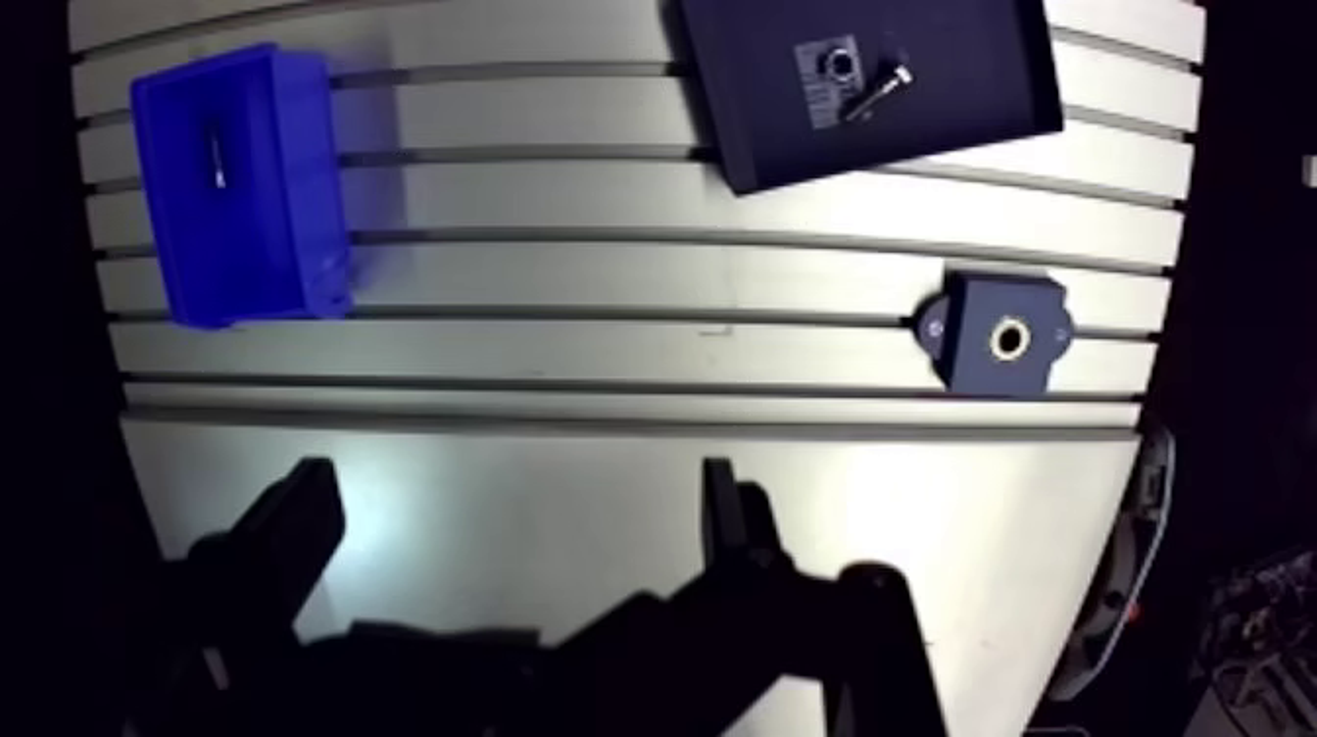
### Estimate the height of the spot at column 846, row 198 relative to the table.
0.0 cm

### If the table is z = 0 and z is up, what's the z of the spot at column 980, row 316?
2.2 cm

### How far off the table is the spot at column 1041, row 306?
2.1 cm

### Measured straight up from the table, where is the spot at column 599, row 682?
37.5 cm

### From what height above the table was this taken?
44.3 cm

